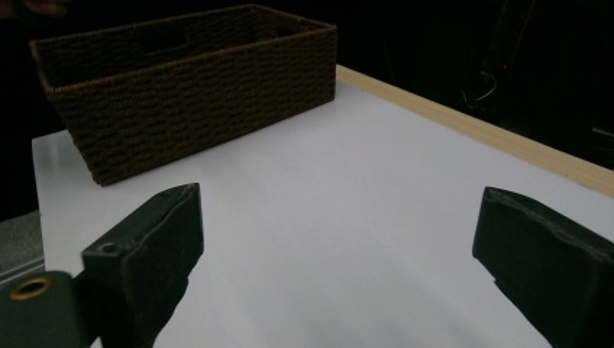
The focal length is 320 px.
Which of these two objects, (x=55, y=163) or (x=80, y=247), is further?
(x=55, y=163)

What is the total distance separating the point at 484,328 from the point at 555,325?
205 mm

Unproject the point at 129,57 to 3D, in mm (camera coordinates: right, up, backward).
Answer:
(-303, 200, -536)

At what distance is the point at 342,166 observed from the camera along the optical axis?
1.312ft

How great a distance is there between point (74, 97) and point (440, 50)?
4.349 ft

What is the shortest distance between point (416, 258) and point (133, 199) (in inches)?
12.28

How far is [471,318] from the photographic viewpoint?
24.1 centimetres

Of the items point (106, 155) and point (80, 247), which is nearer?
point (80, 247)

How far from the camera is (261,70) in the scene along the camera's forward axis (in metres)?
0.43

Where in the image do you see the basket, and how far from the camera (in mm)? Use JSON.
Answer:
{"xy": [188, 94], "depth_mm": 382}

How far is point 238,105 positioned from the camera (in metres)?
0.43

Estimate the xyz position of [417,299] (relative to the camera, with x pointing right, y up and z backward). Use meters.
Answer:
(0.091, -0.103, -0.256)

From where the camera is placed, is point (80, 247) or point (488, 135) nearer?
point (80, 247)

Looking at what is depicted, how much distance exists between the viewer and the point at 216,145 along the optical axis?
44.7 cm

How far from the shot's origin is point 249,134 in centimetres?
46.7

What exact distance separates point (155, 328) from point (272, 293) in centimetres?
21.3

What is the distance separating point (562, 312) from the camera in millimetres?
64

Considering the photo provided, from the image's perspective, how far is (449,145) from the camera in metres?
0.43
